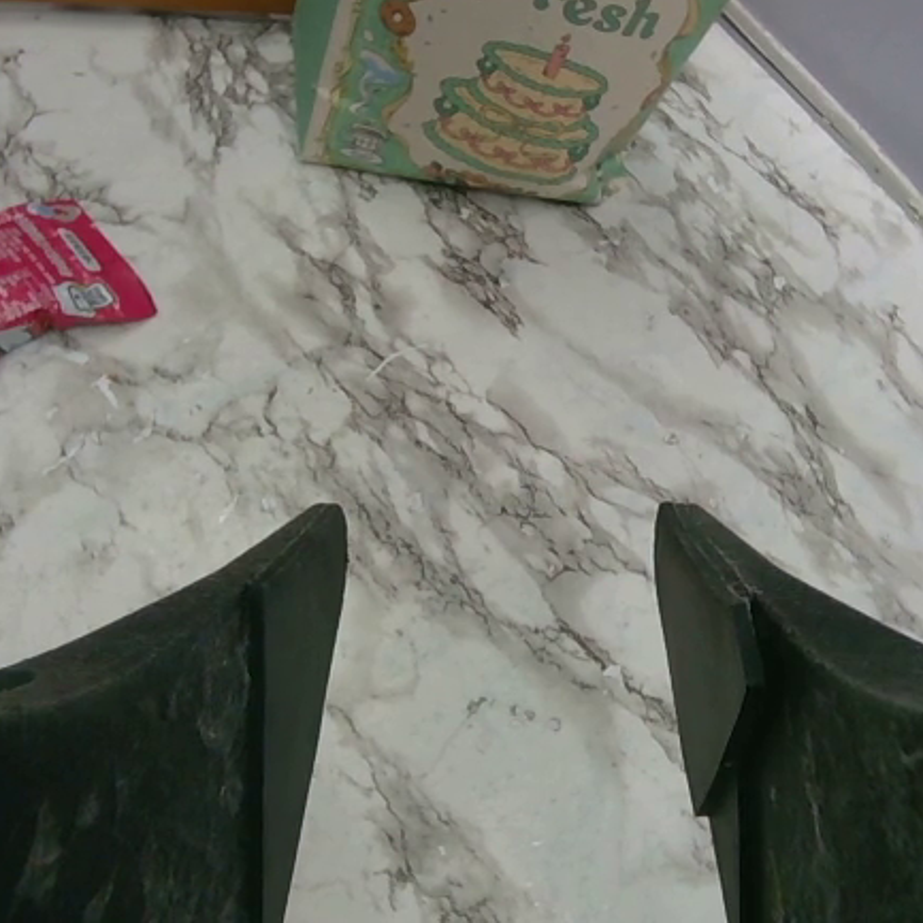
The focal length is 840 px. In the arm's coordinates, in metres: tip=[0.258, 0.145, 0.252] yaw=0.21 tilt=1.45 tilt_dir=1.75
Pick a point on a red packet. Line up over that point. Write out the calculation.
Red packet: pixel (35, 271)
Spot straight below the gripper: (381, 760)
Offset right in the picture: about -0.185 m
Offset up in the picture: about 0.210 m
Picture right, in the arm's axes = (cos(yaw), sin(yaw)) = (cos(0.21), sin(0.21)) = (0.978, 0.208)
Picture up, in the arm's axes = (-sin(yaw), cos(yaw)) = (-0.208, 0.978)
Move = offset right * picture right + offset up * picture up = -0.185 * (0.978, 0.208) + 0.210 * (-0.208, 0.978) = (-0.225, 0.167) m
Target = tip + move = (0.258, 0.145) + (-0.225, 0.167) = (0.033, 0.312) m
Length of the move = sqrt((-0.225)^2 + 0.167^2) = 0.280 m
Already lined up (within 0.02 m)? 0.280 >= 0.02, so no
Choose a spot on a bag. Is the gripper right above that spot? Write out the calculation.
Bag: pixel (489, 43)
Spot straight below the gripper: (381, 760)
Offset right in the picture: about 0.014 m
Offset up in the picture: about 0.306 m
Picture right, in the arm's axes = (cos(yaw), sin(yaw)) = (cos(0.21), sin(0.21)) = (0.978, 0.208)
Picture up, in the arm's axes = (-sin(yaw), cos(yaw)) = (-0.208, 0.978)
Move = offset right * picture right + offset up * picture up = 0.014 * (0.978, 0.208) + 0.306 * (-0.208, 0.978) = (-0.050, 0.302) m
Target = tip + move = (0.258, 0.145) + (-0.050, 0.302) = (0.208, 0.447) m
Length of the move = sqrt((-0.050)^2 + 0.302^2) = 0.306 m
Lined up (within 0.02 m)? 0.306 >= 0.02, so no
